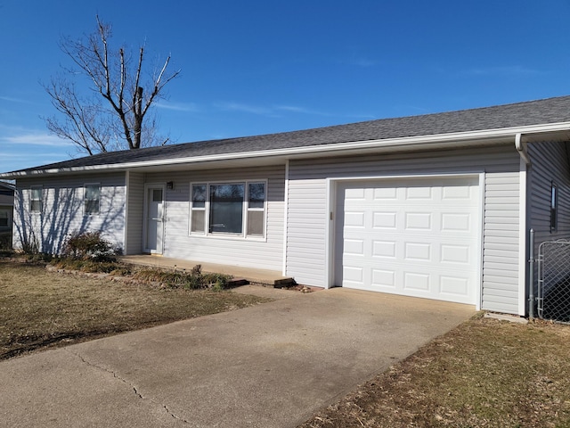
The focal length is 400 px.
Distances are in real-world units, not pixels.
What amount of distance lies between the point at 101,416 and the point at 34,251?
14684mm

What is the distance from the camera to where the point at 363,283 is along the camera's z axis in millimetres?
7875

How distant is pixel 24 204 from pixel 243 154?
12.1m

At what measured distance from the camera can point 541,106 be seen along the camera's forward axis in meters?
7.18

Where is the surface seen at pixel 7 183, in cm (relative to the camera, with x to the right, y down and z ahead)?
(-2051, -227, 2930)

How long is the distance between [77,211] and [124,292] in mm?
7836

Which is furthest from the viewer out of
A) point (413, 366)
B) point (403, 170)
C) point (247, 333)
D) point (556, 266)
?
point (556, 266)

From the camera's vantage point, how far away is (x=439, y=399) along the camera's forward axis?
3.14m

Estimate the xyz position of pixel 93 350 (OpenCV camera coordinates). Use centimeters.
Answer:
(-204, 146, 422)

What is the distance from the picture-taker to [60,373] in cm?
359

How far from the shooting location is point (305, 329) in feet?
17.2

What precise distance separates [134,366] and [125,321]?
195cm

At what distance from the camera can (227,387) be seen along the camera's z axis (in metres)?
3.34

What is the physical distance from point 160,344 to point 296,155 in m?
5.04

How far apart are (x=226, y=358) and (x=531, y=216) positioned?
545cm

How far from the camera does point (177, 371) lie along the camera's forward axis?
368cm

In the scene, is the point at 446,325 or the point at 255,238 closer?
the point at 446,325

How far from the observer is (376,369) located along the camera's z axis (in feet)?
12.4

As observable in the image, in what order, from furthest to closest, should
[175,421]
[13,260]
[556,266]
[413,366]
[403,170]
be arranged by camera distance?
[13,260]
[556,266]
[403,170]
[413,366]
[175,421]

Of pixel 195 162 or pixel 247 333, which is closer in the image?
pixel 247 333

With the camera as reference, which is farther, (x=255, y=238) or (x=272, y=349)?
(x=255, y=238)

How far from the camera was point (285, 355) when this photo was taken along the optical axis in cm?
421

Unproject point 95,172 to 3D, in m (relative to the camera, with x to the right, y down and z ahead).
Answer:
(-6.38, -1.40, 13.35)
